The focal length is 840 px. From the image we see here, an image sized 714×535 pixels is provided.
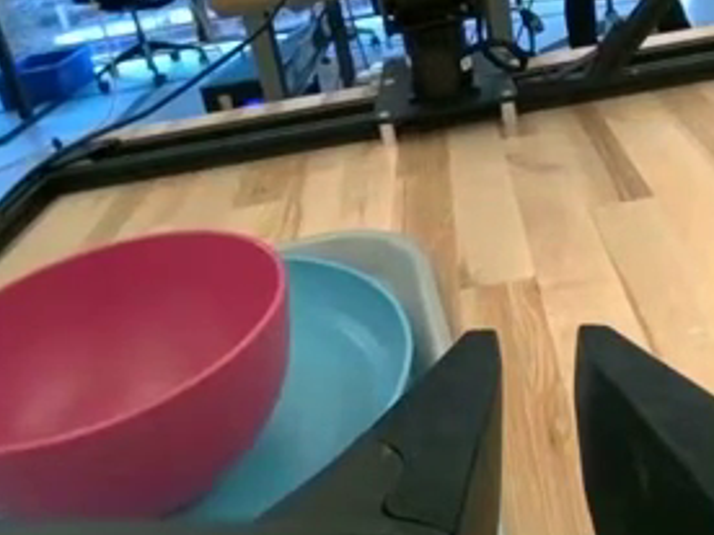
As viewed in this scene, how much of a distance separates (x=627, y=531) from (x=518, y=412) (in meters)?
0.30

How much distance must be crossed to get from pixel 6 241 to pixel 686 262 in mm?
542

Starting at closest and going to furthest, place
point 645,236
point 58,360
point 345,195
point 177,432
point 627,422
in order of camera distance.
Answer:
point 627,422 < point 177,432 < point 58,360 < point 645,236 < point 345,195

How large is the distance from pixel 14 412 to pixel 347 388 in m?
0.14

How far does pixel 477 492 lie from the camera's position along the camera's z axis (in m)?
0.07

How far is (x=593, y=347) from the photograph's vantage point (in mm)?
97

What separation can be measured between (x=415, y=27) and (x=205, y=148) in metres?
0.23

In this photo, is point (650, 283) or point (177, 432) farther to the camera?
point (650, 283)

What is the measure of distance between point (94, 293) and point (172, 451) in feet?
0.46

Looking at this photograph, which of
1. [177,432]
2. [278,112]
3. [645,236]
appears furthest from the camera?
[278,112]

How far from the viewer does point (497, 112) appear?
74.6cm

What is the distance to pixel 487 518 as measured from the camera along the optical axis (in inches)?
3.25

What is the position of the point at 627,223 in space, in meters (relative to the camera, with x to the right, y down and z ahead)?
(0.171, -0.028, 0.512)

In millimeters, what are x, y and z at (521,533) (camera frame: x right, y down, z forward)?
(62, 99, 312)

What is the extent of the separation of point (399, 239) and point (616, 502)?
0.42m

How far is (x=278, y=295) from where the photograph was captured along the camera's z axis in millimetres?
331

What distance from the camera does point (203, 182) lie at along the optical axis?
75.8 centimetres

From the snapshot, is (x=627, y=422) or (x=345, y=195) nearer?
(x=627, y=422)

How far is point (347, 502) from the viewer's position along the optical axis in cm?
6.4

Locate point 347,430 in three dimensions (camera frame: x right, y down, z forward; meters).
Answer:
(-0.002, 0.072, 0.379)

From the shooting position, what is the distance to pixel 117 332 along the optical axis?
41.4cm

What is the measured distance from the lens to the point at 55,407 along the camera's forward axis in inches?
15.28

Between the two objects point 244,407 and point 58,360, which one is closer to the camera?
point 244,407
